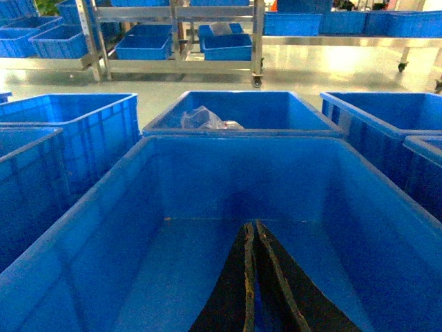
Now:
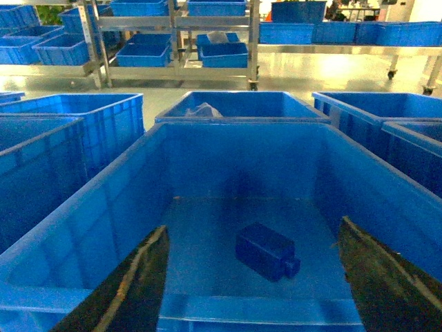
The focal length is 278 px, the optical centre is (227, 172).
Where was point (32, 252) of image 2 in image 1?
out of view
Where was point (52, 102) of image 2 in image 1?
[40, 103]
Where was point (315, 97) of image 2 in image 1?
[324, 97]
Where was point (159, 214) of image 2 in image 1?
[145, 244]
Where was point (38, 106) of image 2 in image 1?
[23, 108]
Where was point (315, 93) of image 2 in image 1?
[324, 93]
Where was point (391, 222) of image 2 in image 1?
[427, 288]
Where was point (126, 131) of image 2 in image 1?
[118, 136]
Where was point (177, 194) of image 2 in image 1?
[168, 215]
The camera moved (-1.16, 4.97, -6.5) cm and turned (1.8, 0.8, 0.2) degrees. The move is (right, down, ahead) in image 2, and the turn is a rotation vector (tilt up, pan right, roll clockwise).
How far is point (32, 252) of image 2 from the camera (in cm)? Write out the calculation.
Match in image 1: out of view, so can't triangulate
Depth by eye: about 17.6 cm
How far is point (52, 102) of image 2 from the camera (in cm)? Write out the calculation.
Match in image 1: (40, 103)
Lens distortion: small
Corrected for the turn = (40, 103) rotated by (-1.8, -0.8, -0.2) degrees = (35, 112)
Parallax in x = 35 - 52 = -17 px
Pixels from centre = 35 - 227 = -192 px
Depth = (focal length * move right - pixels from centre * move ahead) / parallax = (278 * (-1.16) - (-192) * (-6.5)) / (-17) = (-322.48 - 1248) / (-17) = -1570.48 / (-17) = 92.4 cm
